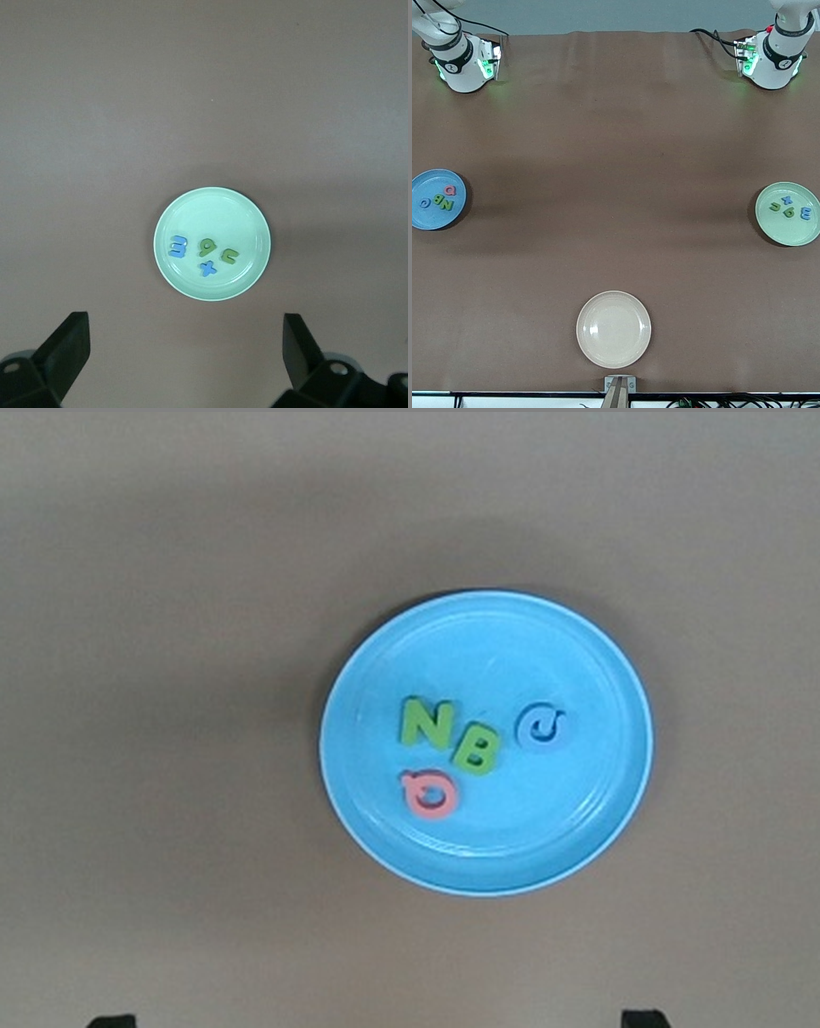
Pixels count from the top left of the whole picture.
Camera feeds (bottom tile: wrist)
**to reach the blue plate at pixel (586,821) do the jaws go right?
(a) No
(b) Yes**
(b) Yes

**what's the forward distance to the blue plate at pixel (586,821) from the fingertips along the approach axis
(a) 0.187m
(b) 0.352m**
(b) 0.352m

